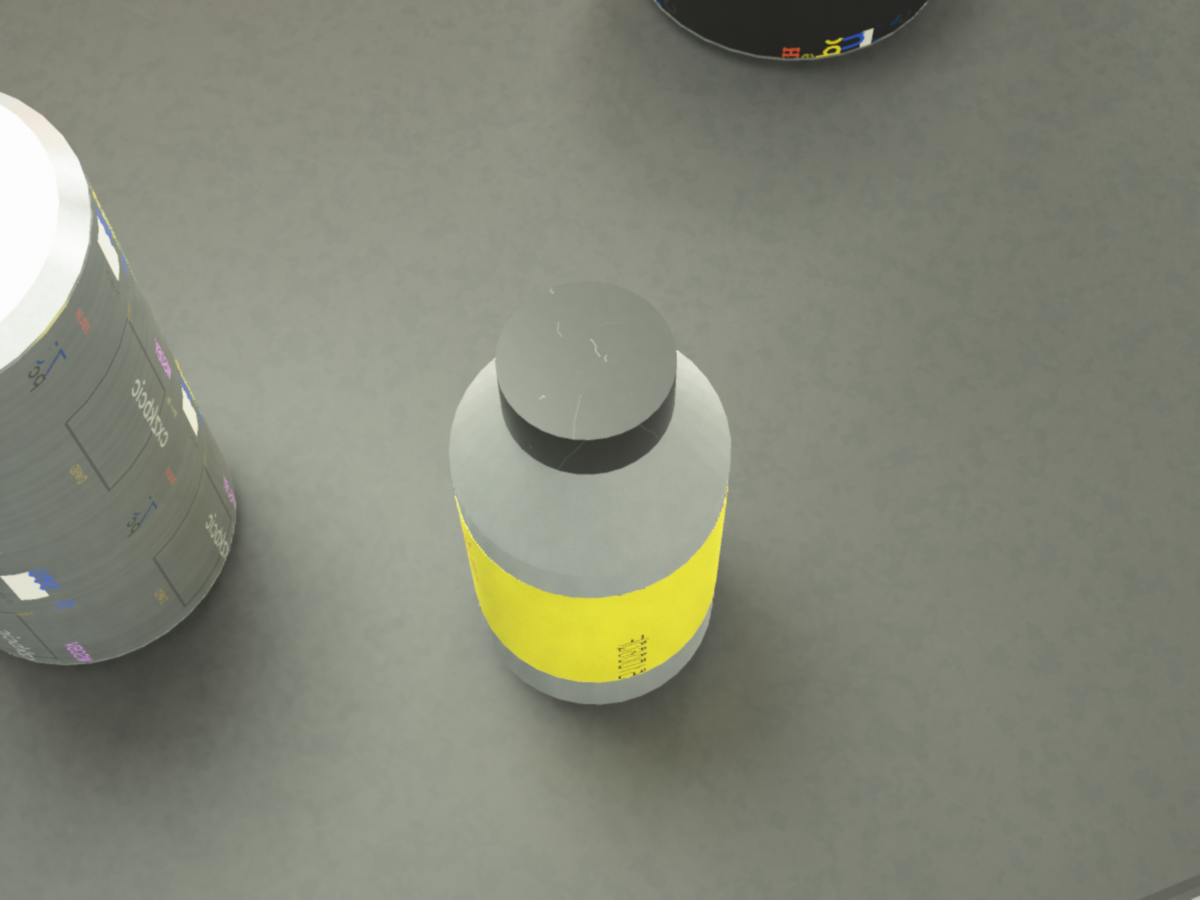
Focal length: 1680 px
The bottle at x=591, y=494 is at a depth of 284 millimeters.
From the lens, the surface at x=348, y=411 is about 391 millimeters away.
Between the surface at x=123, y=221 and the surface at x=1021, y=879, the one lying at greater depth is the surface at x=123, y=221.
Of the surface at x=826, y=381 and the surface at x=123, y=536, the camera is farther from the surface at x=826, y=381.
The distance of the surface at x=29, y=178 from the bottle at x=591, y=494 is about 105 millimeters.
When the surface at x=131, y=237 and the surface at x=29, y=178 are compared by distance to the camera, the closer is the surface at x=29, y=178.
